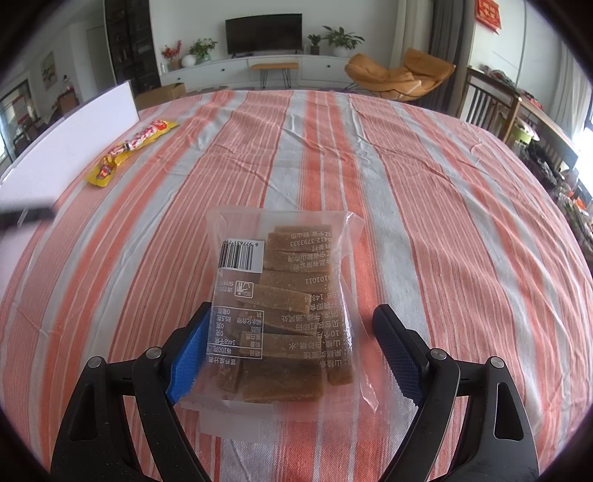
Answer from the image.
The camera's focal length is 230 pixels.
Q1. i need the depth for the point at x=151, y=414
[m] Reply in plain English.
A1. Looking through the camera, the point at x=151, y=414 is about 0.041 meters away.

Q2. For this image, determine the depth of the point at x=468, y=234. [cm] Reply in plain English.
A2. In camera coordinates, the point at x=468, y=234 has a depth of 15.5 centimeters.

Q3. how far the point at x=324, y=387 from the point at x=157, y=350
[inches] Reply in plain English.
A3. A string stretched from the point at x=324, y=387 to the point at x=157, y=350 would measure 2.9 inches.

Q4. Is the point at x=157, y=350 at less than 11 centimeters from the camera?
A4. yes

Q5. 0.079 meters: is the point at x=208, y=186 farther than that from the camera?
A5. yes

